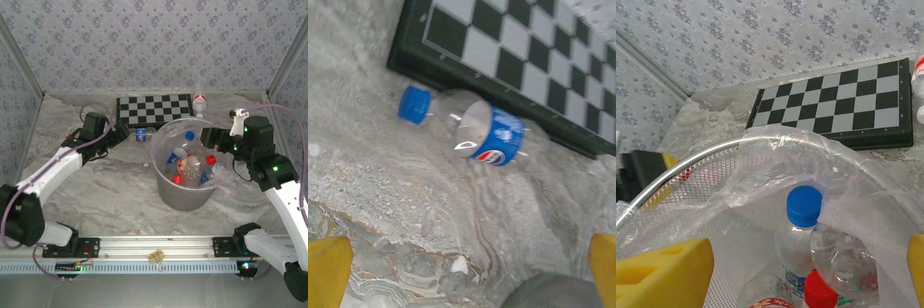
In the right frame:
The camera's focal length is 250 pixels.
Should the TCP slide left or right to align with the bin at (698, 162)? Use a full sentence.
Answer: Horizontally, the bin at (698, 162) is offset from the gripper to the left.
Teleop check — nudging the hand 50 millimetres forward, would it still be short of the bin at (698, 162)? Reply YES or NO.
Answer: YES
